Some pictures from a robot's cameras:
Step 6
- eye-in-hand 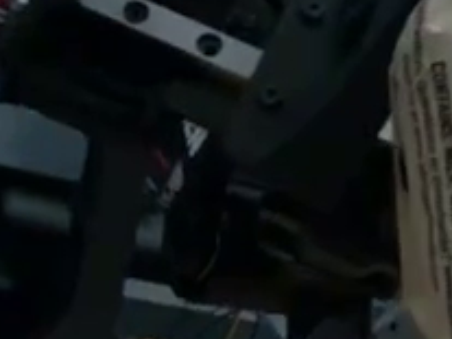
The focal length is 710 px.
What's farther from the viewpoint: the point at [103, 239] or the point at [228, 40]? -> point at [103, 239]
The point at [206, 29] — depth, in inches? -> 7.5
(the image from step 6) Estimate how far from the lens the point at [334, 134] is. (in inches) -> 6.3
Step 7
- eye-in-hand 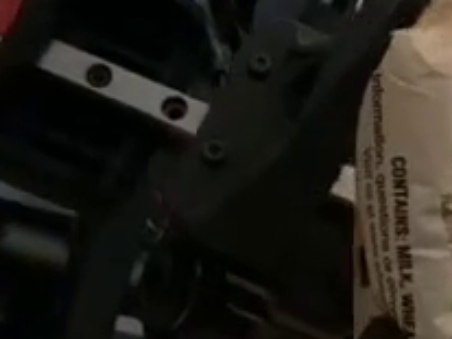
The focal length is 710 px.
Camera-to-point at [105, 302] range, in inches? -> 20.2
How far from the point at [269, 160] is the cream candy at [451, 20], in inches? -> 2.6
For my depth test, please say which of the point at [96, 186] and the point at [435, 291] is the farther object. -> point at [96, 186]
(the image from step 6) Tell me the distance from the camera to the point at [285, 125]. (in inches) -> 6.4
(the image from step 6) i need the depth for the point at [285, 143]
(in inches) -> 6.4
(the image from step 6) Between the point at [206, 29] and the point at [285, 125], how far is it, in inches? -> 1.7
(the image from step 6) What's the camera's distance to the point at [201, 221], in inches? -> 12.0
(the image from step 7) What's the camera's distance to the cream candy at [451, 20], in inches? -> 3.9
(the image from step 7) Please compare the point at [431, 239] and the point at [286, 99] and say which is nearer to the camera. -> point at [431, 239]
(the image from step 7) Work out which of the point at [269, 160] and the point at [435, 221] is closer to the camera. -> point at [435, 221]
